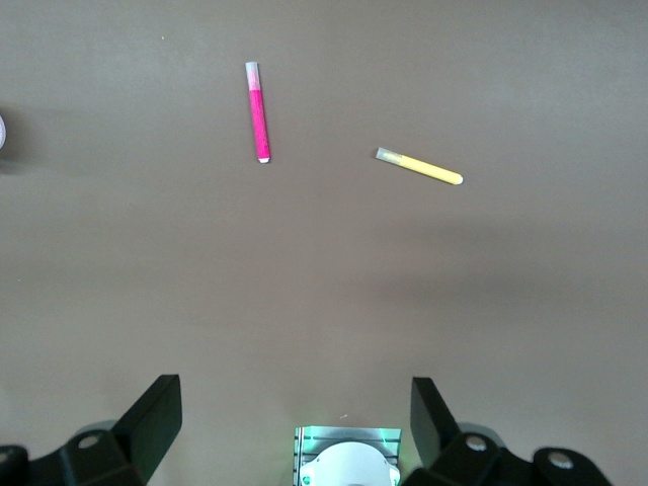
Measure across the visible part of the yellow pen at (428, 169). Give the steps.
True span ≈ 13.3 cm
Edges: (376, 152), (461, 181)
Span in the image = √((461 - 376)² + (181 - 152)²) = 90 px
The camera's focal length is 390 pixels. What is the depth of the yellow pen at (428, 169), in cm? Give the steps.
Depth = focal length · true span / span in the image = 390 · 13.3 / 90 = 57.6 cm
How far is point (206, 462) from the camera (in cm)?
73.0
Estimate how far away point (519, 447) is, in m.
0.734
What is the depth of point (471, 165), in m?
0.574
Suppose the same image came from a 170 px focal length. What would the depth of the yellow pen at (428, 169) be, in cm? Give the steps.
Depth = focal length · true span / span in the image = 170 · 13.3 / 90 = 25.1 cm
